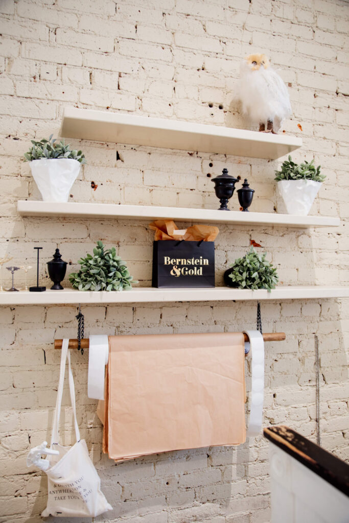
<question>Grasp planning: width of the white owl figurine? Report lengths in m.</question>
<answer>0.2</answer>
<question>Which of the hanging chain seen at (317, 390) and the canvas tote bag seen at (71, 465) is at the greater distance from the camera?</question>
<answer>hanging chain</answer>
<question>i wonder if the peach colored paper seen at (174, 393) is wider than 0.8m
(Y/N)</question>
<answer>N</answer>
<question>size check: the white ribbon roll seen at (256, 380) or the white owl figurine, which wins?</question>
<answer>white ribbon roll</answer>
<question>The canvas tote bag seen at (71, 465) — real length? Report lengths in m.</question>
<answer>0.6</answer>
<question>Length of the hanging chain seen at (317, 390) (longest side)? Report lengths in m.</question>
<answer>0.5</answer>
